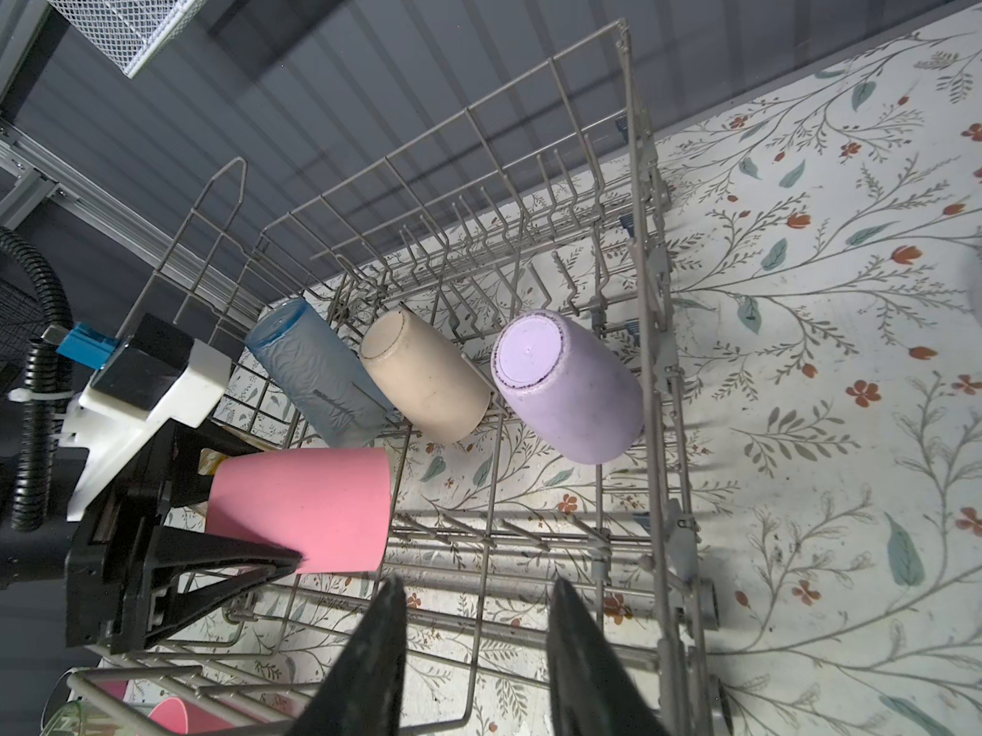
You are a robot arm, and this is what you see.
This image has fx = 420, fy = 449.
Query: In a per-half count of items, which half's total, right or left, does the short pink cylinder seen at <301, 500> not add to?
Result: Right.
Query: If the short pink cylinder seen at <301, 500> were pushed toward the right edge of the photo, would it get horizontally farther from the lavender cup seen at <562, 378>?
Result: No.
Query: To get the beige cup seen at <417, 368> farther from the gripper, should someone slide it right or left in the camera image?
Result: Left.
